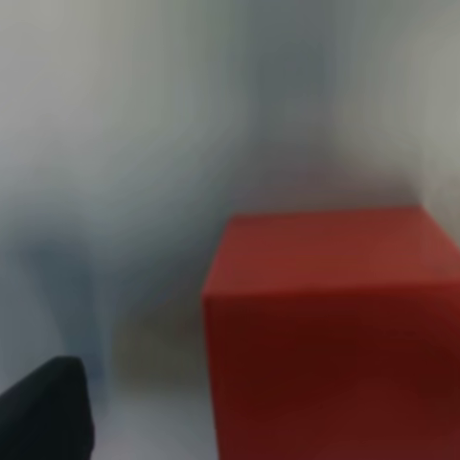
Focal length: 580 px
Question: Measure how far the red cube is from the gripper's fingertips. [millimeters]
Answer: 34 millimeters

